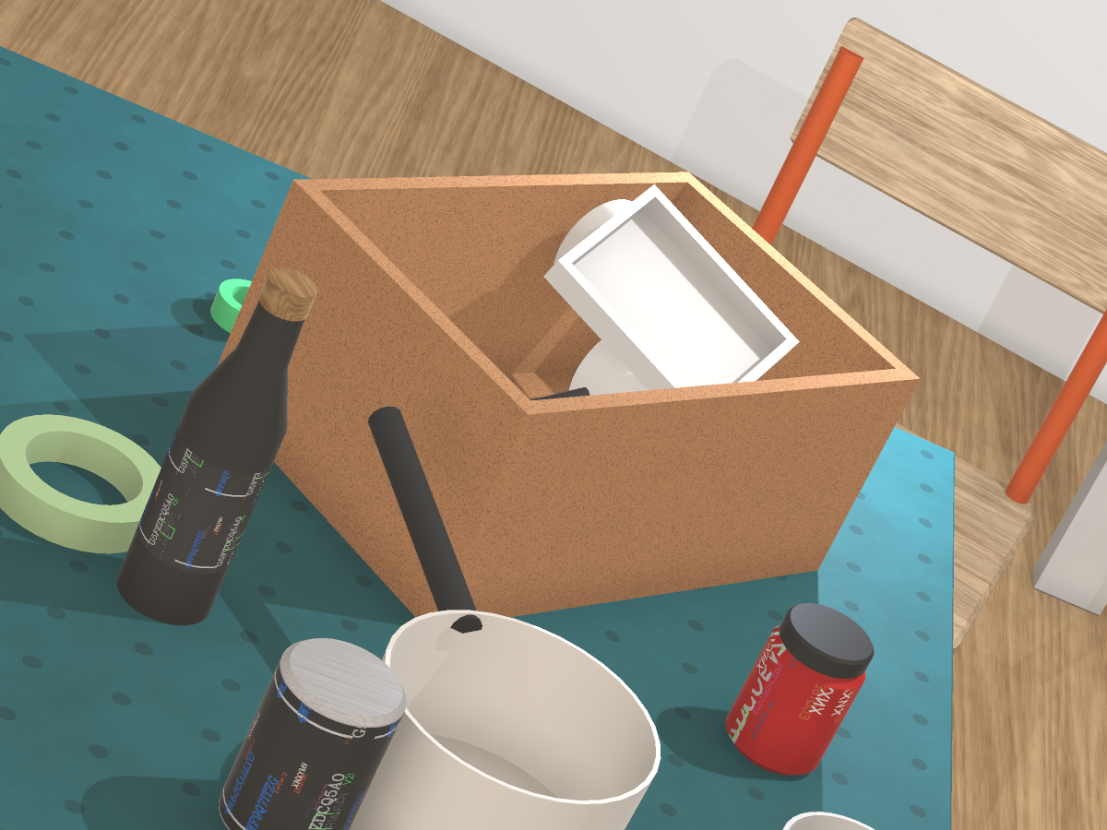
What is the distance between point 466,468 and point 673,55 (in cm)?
313.8

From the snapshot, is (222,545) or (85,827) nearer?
(85,827)

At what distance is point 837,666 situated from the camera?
202.9cm

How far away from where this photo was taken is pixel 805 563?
2.303m

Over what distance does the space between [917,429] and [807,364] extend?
2.420 meters

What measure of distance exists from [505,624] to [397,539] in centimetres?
17.2

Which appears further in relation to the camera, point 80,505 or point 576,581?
point 576,581

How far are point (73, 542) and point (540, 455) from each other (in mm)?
292

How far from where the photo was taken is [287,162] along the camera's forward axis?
460.7cm

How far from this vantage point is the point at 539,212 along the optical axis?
2.280m

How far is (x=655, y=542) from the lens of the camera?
2.159 m

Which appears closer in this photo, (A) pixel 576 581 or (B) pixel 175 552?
(B) pixel 175 552

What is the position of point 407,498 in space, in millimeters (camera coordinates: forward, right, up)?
(1965, -89, -51)

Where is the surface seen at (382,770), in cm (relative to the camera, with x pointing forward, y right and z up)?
(181.3, -9.6, -19.9)

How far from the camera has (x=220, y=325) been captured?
2.274 m

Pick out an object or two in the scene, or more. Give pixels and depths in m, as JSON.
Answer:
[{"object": "jar", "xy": [800, 690], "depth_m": 2.036}, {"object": "can", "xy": [314, 740], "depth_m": 1.751}]

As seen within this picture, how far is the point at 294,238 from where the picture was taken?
212.0 centimetres

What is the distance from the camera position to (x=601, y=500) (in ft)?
6.843
